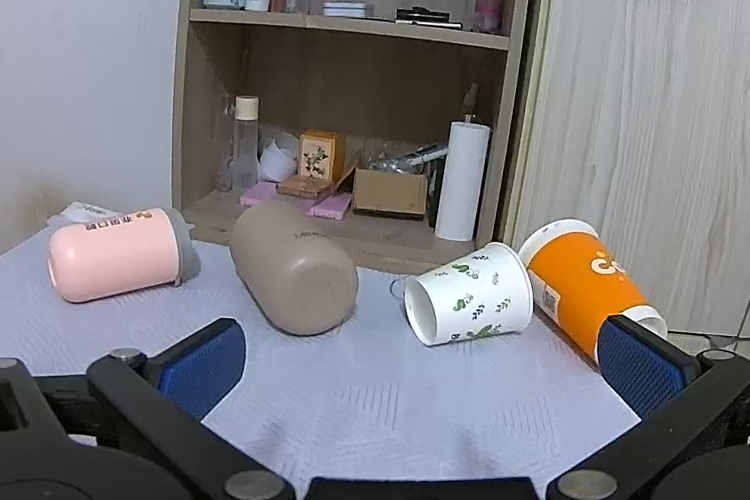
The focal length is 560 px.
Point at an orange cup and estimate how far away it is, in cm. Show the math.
Pixel: (578, 284)
Edges: (553, 320), (621, 267)
Apparent span = √((621 - 553)² + (320 - 267)²) = 86 px
Actual span ≈ 7.0 cm
Distance = focal length · actual span / apparent span = 560 · 7.0 / 86 = 45.6 cm
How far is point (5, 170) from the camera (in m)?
1.198
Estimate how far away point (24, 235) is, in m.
1.251
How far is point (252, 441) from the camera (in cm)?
28.6
